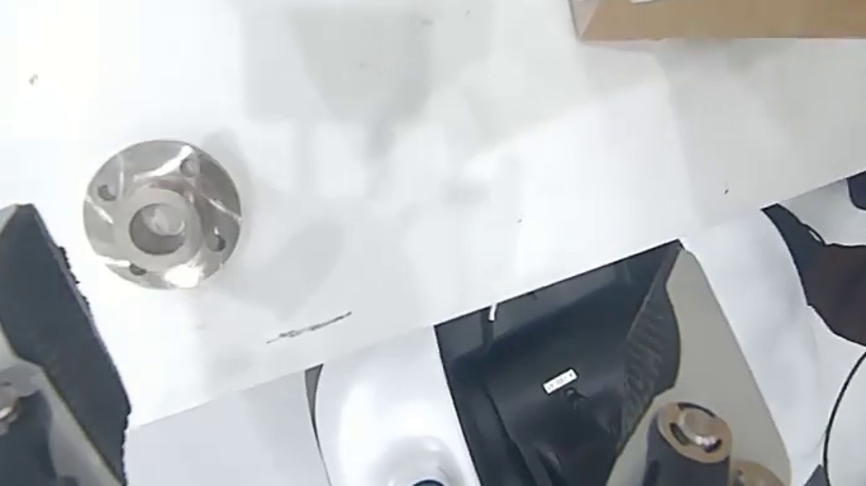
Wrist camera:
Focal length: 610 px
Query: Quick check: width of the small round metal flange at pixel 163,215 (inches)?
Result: 2.3 inches
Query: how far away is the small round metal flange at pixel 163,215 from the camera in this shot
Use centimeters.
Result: 21.8 centimeters
